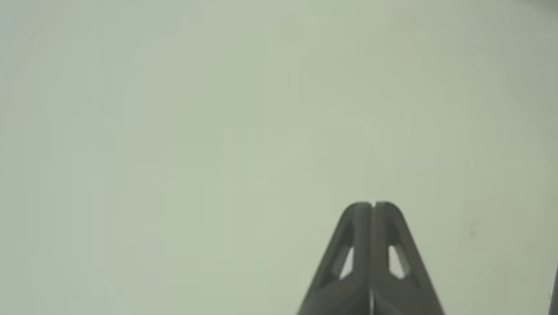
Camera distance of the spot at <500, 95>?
That's 625 millimetres.
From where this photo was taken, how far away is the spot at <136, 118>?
Approximately 644 millimetres.
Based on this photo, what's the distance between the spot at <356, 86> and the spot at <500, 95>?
I get 198 millimetres.
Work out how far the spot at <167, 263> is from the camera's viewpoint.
721 millimetres, roughly.
